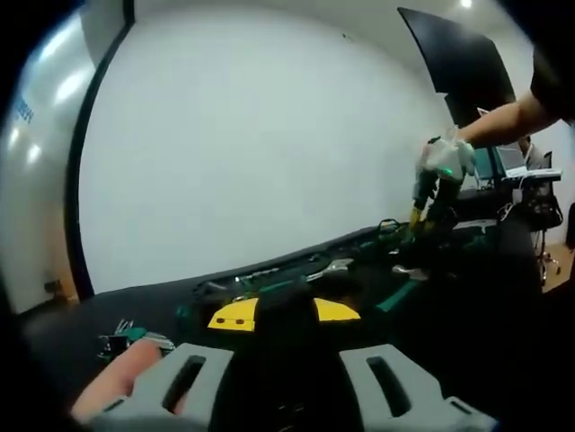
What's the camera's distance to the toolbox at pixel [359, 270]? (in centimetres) That's 24.6 cm.
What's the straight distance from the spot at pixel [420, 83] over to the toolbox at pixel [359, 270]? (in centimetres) Roughly 251.2 cm in a straight line.
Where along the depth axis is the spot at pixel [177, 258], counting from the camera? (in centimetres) 52.3 cm, roughly.
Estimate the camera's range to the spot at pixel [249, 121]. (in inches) It's 25.9 in away.
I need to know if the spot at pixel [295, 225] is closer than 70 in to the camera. Yes.
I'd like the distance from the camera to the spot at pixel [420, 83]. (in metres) Somewhere near 1.461 m.
